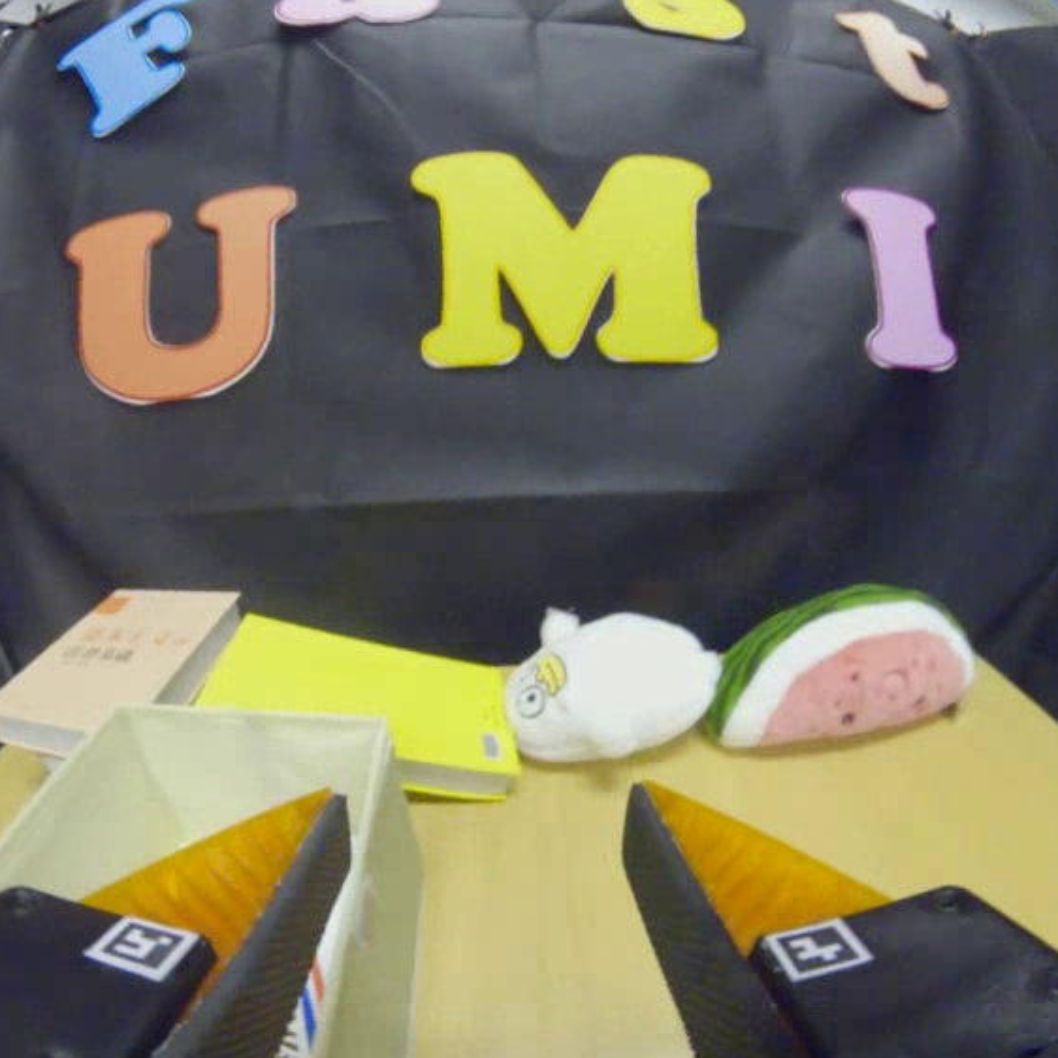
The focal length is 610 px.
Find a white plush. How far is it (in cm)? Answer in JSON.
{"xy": [614, 684], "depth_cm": 46.8}
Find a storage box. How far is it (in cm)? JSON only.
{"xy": [170, 774], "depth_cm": 34.1}
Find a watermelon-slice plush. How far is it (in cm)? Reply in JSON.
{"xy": [857, 661], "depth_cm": 44.7}
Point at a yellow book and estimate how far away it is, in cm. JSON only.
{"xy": [304, 671], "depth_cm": 49.6}
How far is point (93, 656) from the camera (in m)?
0.465
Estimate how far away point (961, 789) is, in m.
0.372
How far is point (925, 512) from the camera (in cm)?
72.8
